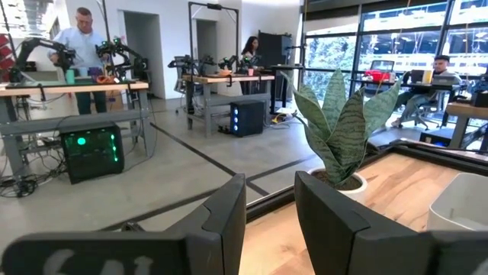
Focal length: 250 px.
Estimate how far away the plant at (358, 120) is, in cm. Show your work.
Real size ≈ 12.9 cm
Edges: (306, 139), (393, 109)
Apparent size = √((393 - 306)² + (139 - 109)²) = 92 px
Distance = focal length × real size / apparent size = 250 × 12.9 / 92 = 35.1 cm
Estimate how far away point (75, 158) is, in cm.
215.0
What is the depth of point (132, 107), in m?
2.694
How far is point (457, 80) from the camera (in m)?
3.153
